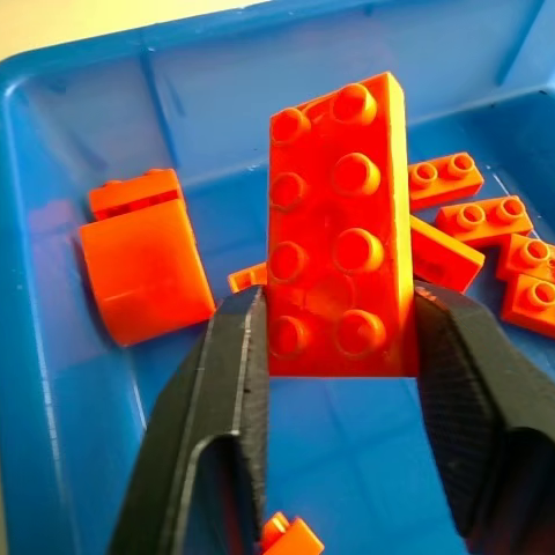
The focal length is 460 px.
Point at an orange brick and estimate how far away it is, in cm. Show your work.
Pixel: (345, 221)
Endpoints: (332, 92), (343, 376)
Size in pixels = sqrt((343 - 332)**2 + (376 - 92)**2) = 284 px
Real size ~ 5.7 cm
Distance from the camera = focal length * real size / size in pixels = 460 * 5.7 / 284 = 9.2 cm
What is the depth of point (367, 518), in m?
0.12
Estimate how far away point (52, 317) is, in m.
0.10
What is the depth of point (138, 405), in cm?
13.7
